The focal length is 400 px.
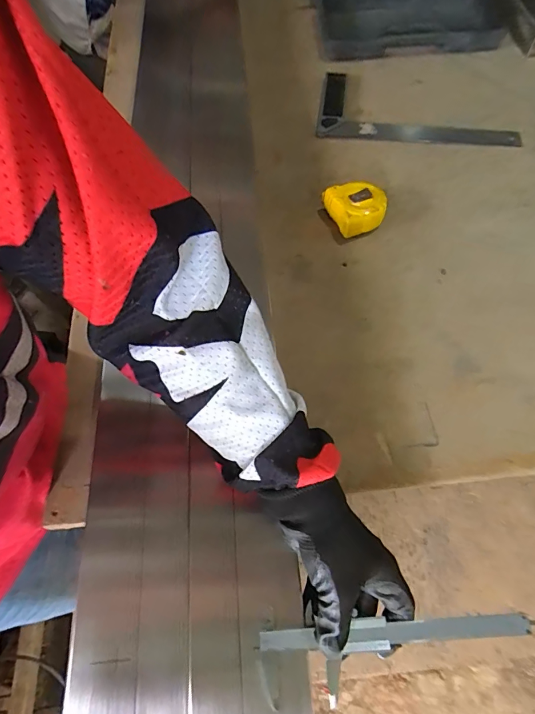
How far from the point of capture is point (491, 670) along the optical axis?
3.107 feet

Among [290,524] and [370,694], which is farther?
[370,694]

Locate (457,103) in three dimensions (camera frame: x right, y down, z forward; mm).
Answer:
(355, -470, 787)

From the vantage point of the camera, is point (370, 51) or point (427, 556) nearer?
point (370, 51)

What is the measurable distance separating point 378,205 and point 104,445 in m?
0.53

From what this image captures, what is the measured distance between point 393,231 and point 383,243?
28 mm

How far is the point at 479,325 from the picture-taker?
534mm

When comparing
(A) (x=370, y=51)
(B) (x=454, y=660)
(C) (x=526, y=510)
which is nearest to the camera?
(A) (x=370, y=51)

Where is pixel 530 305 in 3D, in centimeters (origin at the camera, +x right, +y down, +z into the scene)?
(35.1, -6.6, 54.3)

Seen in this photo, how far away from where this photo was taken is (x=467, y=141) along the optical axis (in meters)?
0.72

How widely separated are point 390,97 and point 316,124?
0.576 feet

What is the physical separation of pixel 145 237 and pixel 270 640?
328mm

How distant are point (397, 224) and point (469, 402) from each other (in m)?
0.30

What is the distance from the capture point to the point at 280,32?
1.00 meters

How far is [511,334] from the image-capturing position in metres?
0.52

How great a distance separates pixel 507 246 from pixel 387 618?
53.8 cm

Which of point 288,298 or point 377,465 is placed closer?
point 377,465

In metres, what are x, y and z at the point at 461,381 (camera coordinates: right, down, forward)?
(0.239, 0.032, 0.495)

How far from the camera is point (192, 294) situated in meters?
0.29

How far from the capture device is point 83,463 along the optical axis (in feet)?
1.49

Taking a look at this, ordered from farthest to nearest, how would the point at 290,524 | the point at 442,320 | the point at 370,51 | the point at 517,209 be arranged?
the point at 370,51, the point at 517,209, the point at 442,320, the point at 290,524

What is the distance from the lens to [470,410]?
1.554 ft

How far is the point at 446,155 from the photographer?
70.1 centimetres
